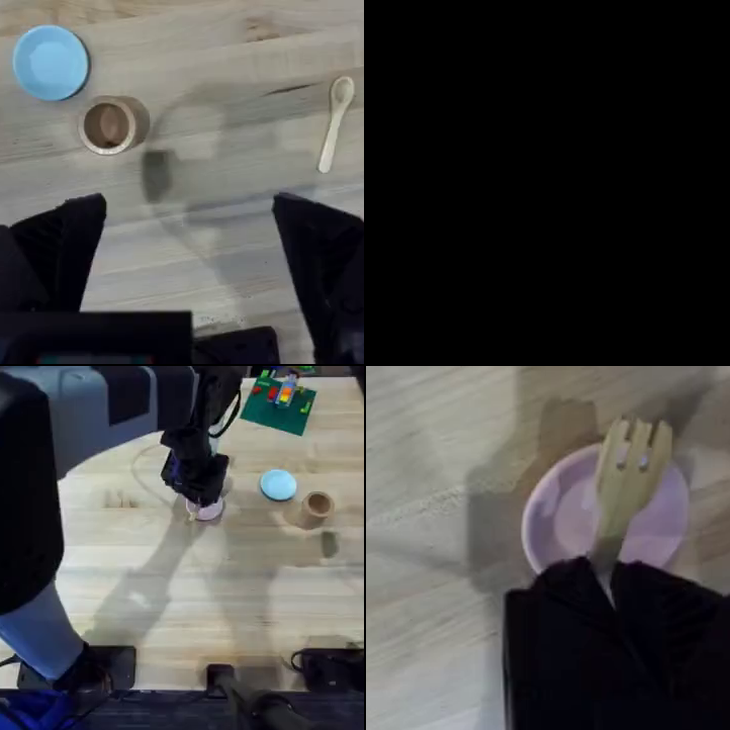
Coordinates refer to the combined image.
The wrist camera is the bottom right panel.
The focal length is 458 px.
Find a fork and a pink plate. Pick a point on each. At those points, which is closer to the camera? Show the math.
Fork: at (627, 471), depth ≈ 18.5 cm
Pink plate: at (566, 516), depth ≈ 21.6 cm
Depths: 18.5 < 21.6
Closer: fork
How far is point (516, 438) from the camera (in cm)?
20.1
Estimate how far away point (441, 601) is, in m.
0.24
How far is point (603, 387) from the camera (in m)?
0.19
